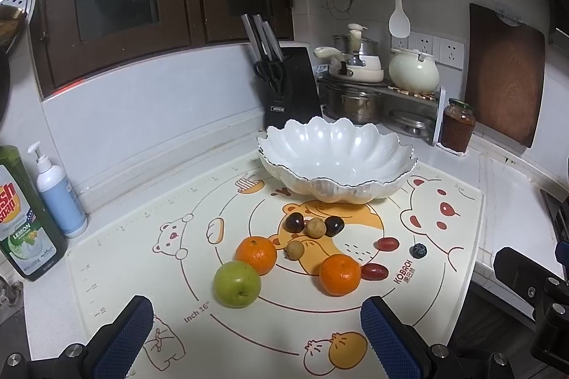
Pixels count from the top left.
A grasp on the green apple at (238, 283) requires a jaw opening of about 4.7 centimeters.
